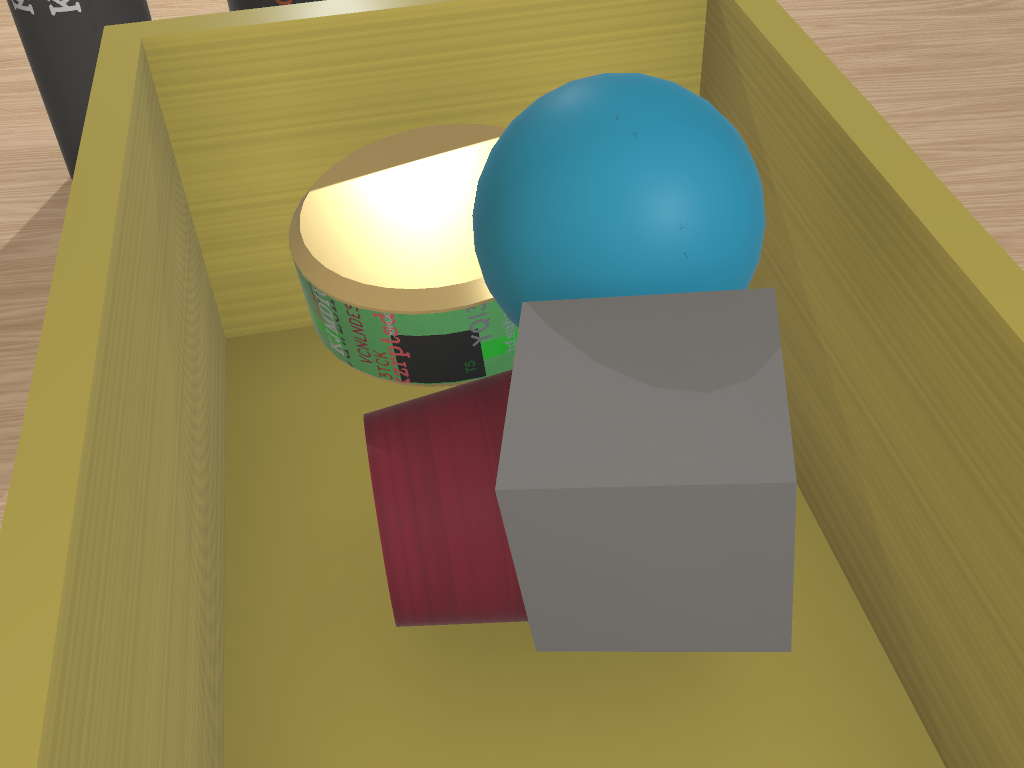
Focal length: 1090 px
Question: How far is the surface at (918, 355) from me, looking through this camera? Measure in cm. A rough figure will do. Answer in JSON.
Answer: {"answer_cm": 25}

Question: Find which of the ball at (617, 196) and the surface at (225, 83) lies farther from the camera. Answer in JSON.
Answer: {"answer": "surface at (225, 83)"}

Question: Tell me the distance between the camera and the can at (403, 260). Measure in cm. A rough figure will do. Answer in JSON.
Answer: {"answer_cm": 28}

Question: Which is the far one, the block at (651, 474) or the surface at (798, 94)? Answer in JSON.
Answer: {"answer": "surface at (798, 94)"}

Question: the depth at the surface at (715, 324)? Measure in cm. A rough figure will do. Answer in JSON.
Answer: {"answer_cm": 21}

